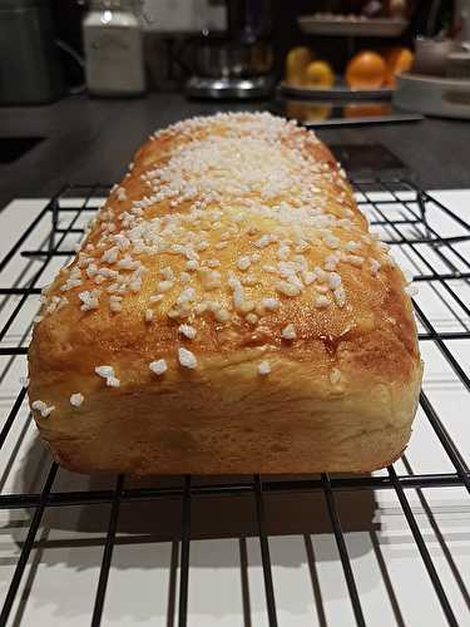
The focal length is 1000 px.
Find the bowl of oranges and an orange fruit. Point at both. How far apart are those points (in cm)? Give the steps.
Bowl of oranges: at (354, 79), depth ~ 184.4 cm
Orange fruit: at (366, 70), depth ~ 183.3 cm
Difference in the image plane ~ 2.6 cm
Depth difference = 184.4 - 183.3 = 1.1 cm
Total distance = sqrt(difference in the image plane**2 + depth difference**2) = sqrt(2.6**2 + 1.1**2) = 2.8 cm
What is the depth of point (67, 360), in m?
0.91
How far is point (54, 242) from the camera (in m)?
1.22
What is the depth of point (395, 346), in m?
0.92
